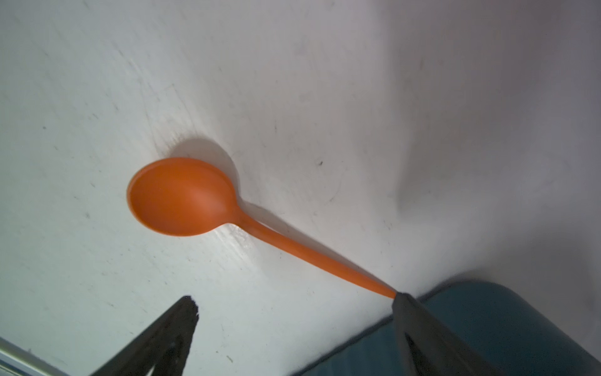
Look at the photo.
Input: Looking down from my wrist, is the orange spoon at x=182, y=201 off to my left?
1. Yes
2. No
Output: 1
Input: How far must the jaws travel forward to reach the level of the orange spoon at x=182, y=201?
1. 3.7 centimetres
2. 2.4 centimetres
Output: 2
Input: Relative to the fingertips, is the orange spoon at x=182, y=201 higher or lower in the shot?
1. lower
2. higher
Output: 2
